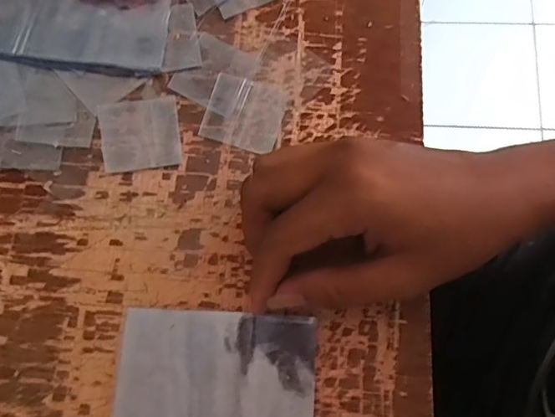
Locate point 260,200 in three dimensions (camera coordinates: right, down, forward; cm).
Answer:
(-0.9, -0.4, 24.9)

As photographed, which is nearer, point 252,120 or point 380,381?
point 380,381

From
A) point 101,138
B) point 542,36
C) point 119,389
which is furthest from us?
point 542,36

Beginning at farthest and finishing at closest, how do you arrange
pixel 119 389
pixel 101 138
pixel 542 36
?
pixel 542 36
pixel 101 138
pixel 119 389

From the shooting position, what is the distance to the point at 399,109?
0.312 m

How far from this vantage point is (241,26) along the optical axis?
0.326 metres

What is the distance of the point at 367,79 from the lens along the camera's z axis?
1.036 feet

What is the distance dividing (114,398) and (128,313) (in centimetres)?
4.5

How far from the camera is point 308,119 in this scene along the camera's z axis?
1.019ft

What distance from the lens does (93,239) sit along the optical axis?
0.290 metres

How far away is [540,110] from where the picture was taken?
1.531 m

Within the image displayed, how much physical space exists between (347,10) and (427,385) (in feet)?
0.780

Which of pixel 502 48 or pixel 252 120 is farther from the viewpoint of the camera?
pixel 502 48

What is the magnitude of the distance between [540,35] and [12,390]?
149.7 centimetres

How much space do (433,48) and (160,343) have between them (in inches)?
54.27

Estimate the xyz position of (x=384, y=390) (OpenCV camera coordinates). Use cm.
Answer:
(5.9, 9.9, 26.9)

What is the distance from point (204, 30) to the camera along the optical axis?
0.324 metres

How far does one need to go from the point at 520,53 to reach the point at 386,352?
1.387 m

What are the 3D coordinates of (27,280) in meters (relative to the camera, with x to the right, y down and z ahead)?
(-0.144, 0.041, 0.284)

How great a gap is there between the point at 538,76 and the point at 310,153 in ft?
4.804

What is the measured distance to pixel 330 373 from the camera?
271 millimetres

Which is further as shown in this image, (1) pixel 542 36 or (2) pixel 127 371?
(1) pixel 542 36

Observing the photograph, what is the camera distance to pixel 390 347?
0.903 feet
